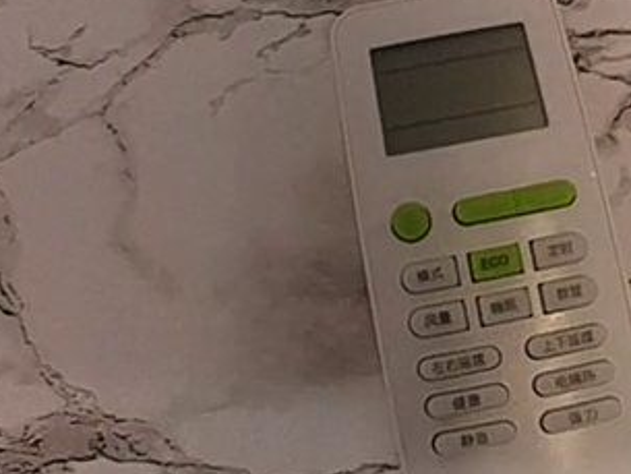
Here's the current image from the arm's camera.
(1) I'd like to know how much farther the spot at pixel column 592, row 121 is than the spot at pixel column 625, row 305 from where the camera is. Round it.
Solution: 0.02 m
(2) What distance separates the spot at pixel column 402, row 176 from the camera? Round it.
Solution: 0.15 m
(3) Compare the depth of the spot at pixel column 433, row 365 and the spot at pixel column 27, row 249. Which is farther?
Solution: the spot at pixel column 27, row 249
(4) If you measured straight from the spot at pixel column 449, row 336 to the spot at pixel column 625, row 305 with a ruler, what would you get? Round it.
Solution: 0.04 m
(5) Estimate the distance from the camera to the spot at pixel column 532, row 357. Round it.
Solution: 0.14 m
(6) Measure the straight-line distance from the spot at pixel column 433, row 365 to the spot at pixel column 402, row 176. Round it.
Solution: 0.04 m
